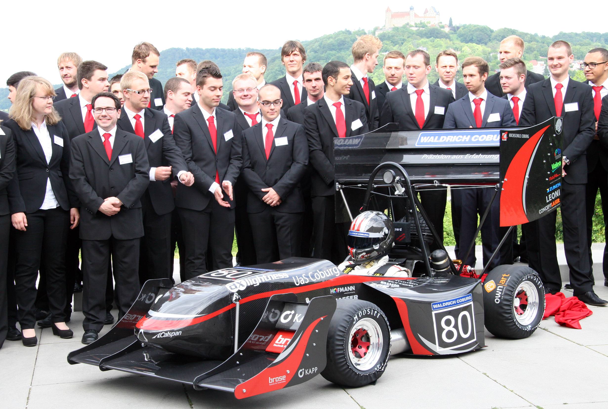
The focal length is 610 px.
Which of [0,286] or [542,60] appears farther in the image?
[542,60]

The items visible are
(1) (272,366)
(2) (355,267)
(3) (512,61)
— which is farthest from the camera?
(3) (512,61)

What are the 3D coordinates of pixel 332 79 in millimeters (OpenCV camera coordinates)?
(341, -1502, 7273)

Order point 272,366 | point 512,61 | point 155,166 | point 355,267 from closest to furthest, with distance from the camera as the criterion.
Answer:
point 272,366 < point 355,267 < point 155,166 < point 512,61

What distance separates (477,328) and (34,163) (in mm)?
4533

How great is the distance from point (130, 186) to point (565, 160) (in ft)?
15.7

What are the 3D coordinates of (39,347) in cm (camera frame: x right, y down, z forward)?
(-251, 136, 577)

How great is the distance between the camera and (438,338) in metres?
5.00

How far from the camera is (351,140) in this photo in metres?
6.39

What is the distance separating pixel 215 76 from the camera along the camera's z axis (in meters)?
6.97

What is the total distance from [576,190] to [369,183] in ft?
9.57

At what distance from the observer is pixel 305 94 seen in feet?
27.7

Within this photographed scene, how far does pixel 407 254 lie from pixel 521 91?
11.9 ft

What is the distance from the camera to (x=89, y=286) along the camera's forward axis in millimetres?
6074

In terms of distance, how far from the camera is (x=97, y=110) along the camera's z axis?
6055mm

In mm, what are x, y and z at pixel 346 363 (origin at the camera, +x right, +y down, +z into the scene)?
(299, 1113, 4238)

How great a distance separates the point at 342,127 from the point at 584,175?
289 centimetres

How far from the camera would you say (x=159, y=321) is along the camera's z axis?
419 centimetres

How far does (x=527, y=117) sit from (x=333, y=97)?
2335mm

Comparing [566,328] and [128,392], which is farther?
[566,328]

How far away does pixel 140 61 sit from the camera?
814 centimetres

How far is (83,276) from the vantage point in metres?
6.10

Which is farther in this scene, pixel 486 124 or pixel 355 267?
pixel 486 124
